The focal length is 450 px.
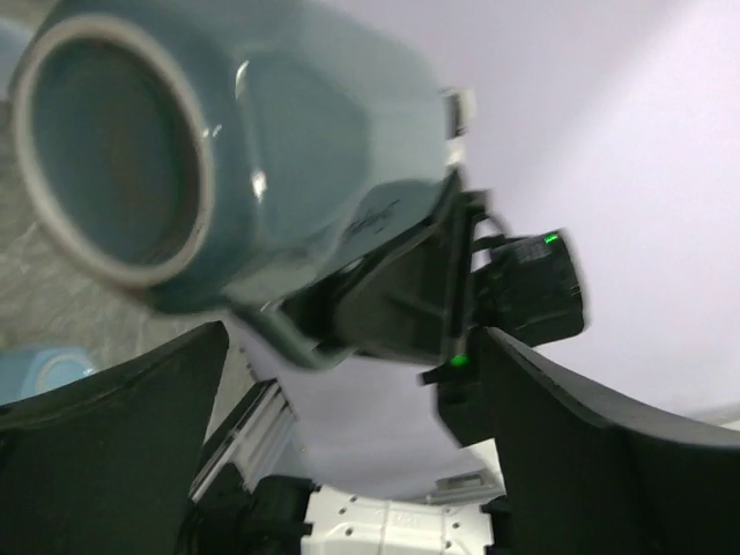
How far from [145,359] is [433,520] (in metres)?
0.444

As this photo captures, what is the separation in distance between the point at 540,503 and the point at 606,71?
0.642 meters

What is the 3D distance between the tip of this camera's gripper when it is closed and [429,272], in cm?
7.6

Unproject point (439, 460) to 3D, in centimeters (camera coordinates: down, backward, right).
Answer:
(32.0, -80.2, 12.7)

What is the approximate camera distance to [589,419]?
0.248 feet

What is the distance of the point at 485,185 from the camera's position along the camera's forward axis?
650 mm

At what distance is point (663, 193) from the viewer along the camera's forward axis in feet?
2.049

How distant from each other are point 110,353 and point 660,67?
29.47 inches

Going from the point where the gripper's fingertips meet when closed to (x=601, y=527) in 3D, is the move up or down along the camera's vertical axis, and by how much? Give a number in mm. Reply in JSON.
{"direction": "down", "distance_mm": 22}

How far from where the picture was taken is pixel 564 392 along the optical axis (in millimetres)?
89

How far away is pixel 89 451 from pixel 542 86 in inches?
25.84

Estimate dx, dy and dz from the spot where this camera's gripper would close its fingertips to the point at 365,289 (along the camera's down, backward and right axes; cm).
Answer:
(-1.4, -1.8, 0.5)

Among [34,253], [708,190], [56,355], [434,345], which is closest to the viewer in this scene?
[434,345]

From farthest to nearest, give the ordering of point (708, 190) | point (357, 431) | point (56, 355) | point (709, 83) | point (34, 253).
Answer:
point (357, 431) → point (708, 190) → point (709, 83) → point (34, 253) → point (56, 355)

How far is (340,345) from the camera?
0.165 m

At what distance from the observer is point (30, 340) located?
413 millimetres

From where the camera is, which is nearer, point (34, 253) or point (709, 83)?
point (34, 253)

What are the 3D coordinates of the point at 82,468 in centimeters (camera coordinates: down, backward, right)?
(3.2, -7.6, -4.9)

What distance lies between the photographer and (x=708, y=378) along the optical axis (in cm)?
70.4

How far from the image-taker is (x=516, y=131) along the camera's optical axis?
62.1cm

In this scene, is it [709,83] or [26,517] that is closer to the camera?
[26,517]

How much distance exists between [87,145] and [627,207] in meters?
0.702

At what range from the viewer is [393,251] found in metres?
0.181

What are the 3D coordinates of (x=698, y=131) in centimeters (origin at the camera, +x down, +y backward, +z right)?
(-19.8, -59.2, 43.8)

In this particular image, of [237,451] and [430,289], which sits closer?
[430,289]

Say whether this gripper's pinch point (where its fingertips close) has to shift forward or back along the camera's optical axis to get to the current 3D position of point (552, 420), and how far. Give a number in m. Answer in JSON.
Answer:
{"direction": "back", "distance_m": 0.060}
